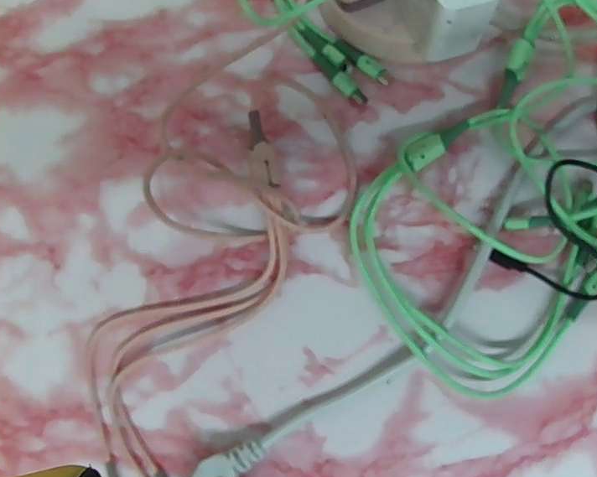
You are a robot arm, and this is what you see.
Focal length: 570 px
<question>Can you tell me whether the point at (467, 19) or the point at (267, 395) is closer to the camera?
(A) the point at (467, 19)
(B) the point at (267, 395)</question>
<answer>A</answer>
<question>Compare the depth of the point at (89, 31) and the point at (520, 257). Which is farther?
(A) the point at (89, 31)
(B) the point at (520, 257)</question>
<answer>A</answer>
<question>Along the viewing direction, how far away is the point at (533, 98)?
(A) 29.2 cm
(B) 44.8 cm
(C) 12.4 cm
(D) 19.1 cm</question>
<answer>A</answer>
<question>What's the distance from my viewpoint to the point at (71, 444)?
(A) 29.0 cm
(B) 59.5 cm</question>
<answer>A</answer>
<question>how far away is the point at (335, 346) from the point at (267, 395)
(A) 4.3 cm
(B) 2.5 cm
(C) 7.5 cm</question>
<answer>A</answer>
